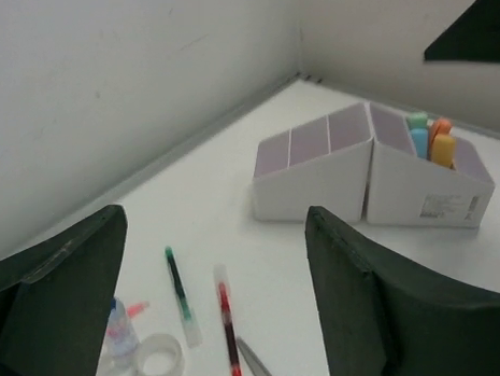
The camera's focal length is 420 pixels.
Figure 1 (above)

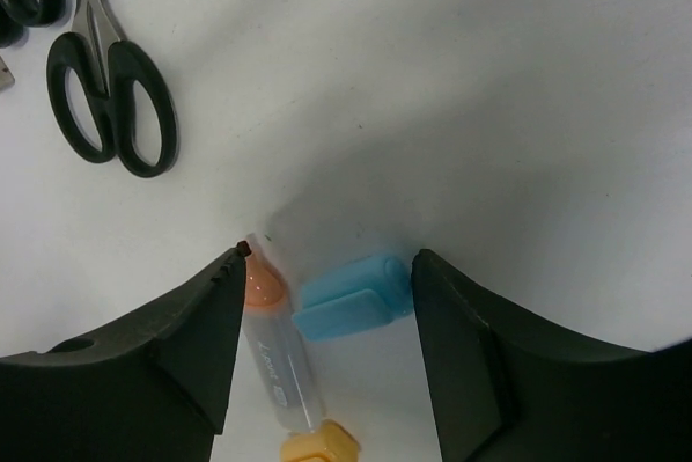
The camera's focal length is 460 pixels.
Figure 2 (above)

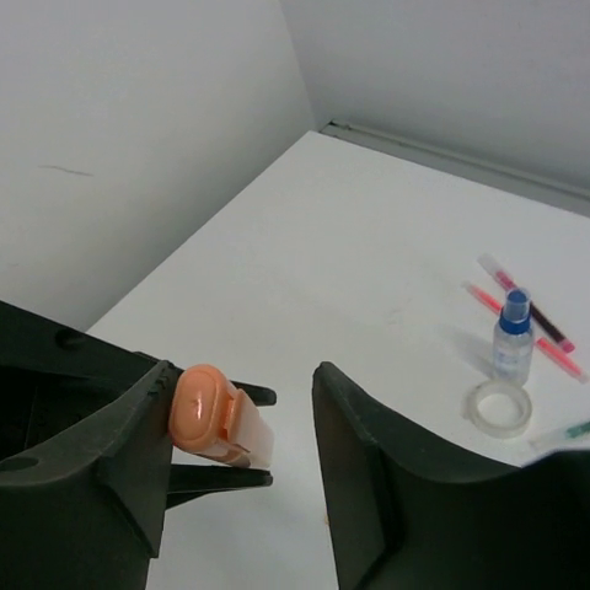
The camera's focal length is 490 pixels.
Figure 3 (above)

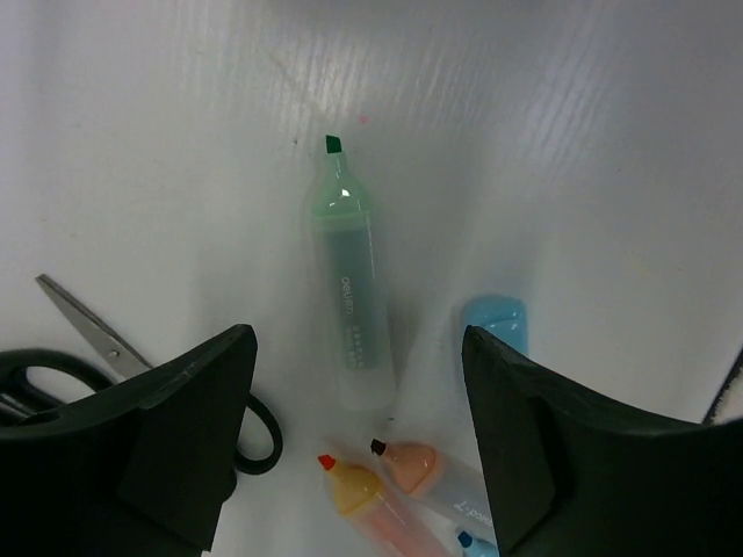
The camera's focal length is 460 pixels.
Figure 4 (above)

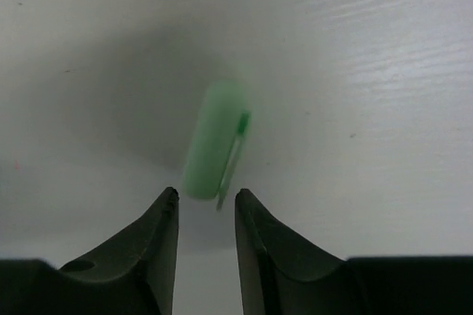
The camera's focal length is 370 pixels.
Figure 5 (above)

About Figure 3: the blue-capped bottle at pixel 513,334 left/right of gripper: Right.
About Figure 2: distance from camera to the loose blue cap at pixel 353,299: 14.7 cm.
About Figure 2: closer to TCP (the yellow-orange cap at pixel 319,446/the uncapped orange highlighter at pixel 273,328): The uncapped orange highlighter.
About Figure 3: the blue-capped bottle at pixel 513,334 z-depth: 38.9 cm.
